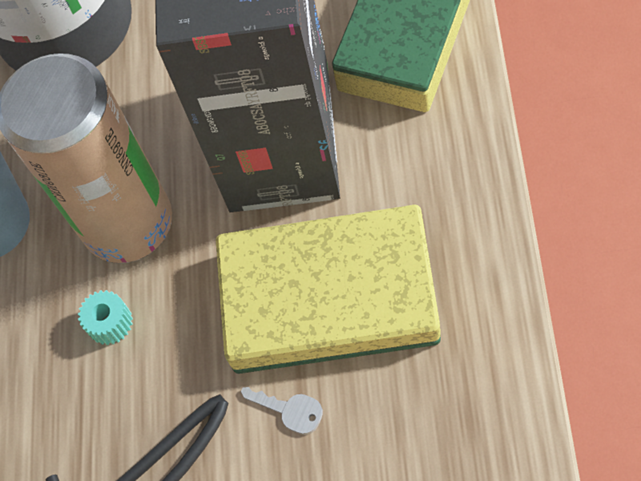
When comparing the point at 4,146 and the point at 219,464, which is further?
the point at 4,146

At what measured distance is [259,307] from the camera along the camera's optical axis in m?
0.585

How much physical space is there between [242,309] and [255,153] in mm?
80

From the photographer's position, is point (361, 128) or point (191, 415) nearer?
point (191, 415)

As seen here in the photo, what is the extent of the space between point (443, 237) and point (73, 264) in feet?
0.676

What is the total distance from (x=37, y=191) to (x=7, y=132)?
143 mm

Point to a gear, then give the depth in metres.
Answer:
(103, 309), 0.613 metres

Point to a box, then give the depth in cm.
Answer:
(254, 96), 53.2 cm

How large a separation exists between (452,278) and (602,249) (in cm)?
81.3

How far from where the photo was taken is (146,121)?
67.0 centimetres

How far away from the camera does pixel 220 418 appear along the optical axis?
583 millimetres

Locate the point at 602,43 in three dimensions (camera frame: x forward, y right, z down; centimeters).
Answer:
(149.2, 37.0, -25.8)

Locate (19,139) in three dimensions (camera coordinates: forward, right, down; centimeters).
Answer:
(51.6, -13.6, -4.6)

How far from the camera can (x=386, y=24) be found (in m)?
0.644

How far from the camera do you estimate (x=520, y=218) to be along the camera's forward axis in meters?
0.615

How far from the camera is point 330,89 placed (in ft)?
2.179

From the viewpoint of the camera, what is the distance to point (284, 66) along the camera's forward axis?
0.511 m

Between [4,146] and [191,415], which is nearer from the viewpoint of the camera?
[191,415]

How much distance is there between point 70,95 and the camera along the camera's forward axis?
521mm
